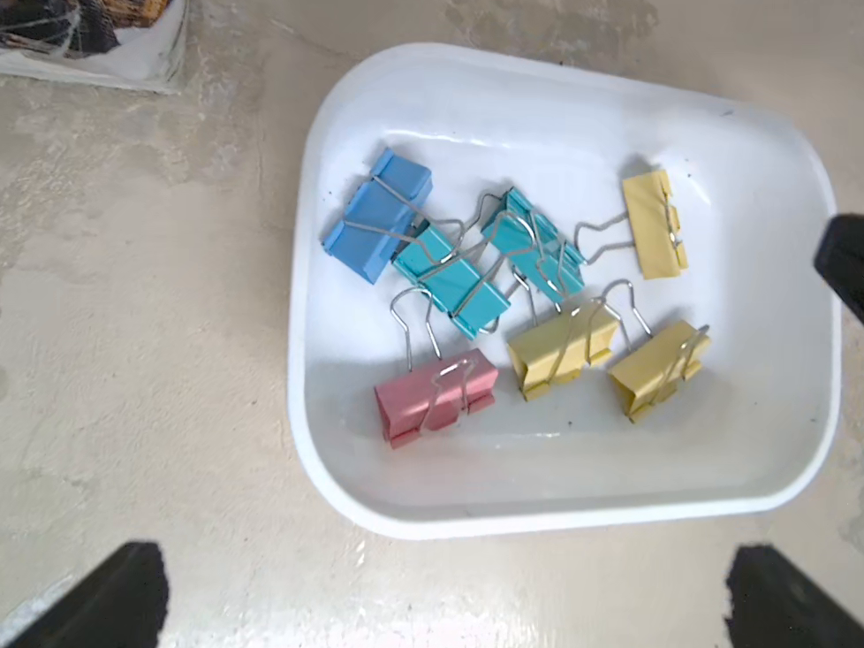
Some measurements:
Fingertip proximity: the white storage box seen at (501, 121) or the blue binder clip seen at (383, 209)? The blue binder clip.
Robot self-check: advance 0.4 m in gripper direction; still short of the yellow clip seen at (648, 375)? No.
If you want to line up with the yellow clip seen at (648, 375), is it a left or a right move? Right.
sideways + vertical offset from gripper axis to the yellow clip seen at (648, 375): Right 0.095 m, down 0.099 m.
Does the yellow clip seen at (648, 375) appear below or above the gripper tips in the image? Above.
